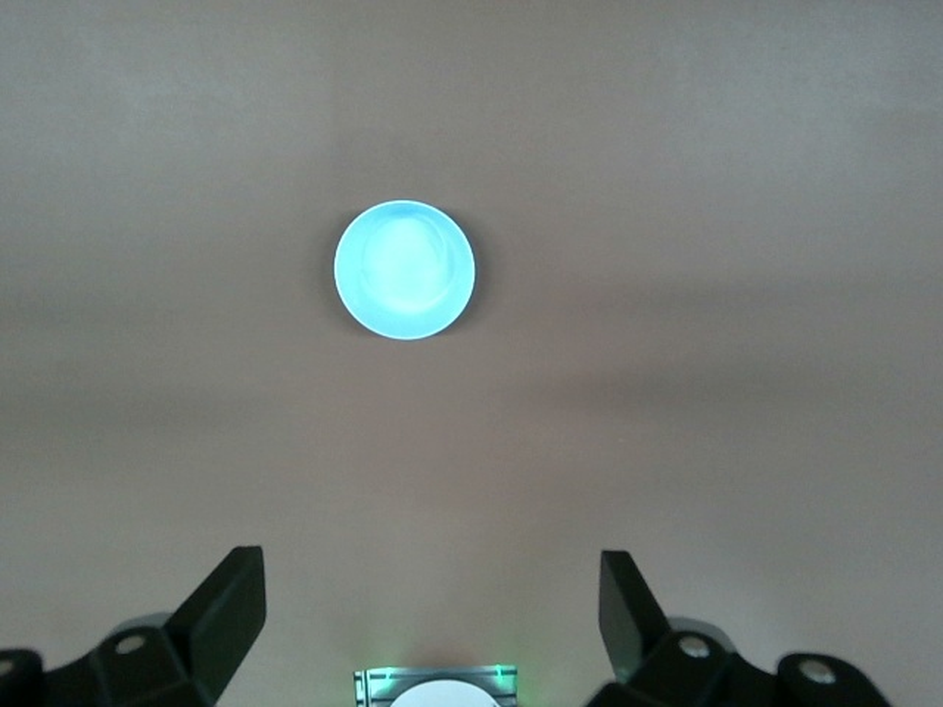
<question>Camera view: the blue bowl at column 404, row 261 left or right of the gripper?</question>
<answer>left</answer>
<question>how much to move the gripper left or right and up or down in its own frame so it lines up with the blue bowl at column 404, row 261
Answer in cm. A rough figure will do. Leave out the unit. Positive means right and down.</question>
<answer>[-5, -10]</answer>
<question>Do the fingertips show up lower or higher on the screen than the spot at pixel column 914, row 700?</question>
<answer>higher</answer>
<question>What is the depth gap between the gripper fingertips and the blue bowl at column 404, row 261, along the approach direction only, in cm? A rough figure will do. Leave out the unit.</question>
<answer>38</answer>
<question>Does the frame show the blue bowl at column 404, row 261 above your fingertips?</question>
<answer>yes</answer>
